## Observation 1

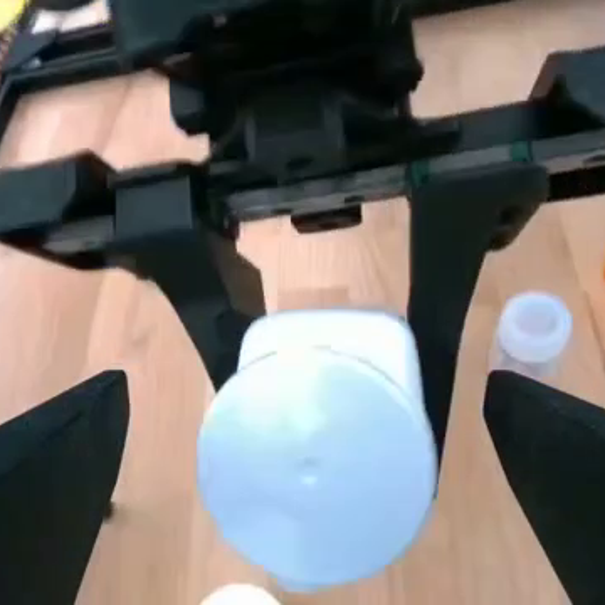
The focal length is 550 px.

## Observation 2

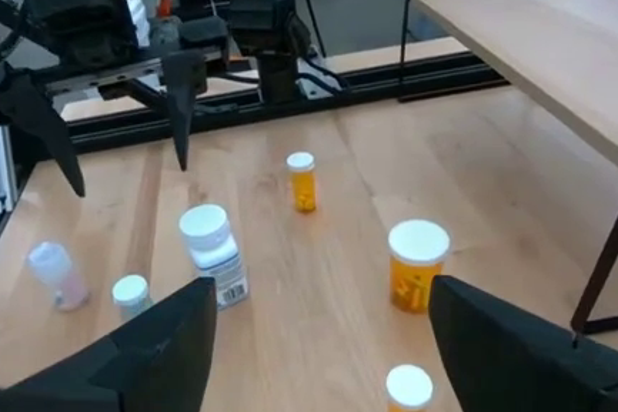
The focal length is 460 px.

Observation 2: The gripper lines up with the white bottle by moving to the left.
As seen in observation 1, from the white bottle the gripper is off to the left.
